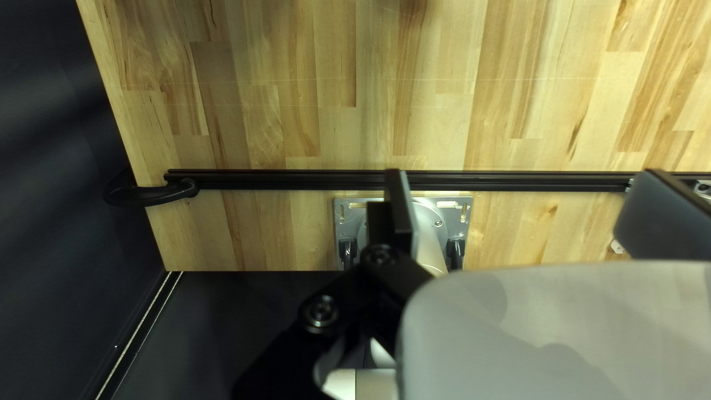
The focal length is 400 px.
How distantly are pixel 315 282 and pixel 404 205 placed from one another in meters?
0.835

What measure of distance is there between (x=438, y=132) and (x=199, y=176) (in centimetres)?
30.8

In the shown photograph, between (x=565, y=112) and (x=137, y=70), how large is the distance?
0.502 m

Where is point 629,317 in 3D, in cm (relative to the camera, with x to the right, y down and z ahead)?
(4.8, 2.1, 6.7)

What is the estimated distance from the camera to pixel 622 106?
463 millimetres

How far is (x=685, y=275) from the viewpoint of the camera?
75mm

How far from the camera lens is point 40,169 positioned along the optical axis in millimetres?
488

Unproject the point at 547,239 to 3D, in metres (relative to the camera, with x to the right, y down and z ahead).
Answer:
(0.284, 0.068, 0.566)

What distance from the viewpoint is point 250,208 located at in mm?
543

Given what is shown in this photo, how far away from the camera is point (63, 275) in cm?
54.8

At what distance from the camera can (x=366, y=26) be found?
42.0 centimetres

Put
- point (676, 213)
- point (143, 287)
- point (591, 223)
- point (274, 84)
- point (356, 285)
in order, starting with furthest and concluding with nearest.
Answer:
point (143, 287)
point (591, 223)
point (274, 84)
point (676, 213)
point (356, 285)

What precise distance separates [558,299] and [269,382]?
5.9cm

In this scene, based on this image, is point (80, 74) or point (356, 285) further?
point (80, 74)

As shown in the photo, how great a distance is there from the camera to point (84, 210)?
57.8cm

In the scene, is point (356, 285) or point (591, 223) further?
point (591, 223)

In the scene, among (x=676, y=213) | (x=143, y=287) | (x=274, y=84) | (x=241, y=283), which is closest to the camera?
(x=676, y=213)

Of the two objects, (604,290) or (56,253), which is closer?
(604,290)

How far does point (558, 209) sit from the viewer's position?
0.539 meters

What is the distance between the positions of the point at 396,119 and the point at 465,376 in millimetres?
431

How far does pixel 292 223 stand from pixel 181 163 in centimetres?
16.7

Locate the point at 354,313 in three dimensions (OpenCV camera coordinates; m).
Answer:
(0.001, 0.029, 0.094)

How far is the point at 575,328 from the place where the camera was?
6.5cm
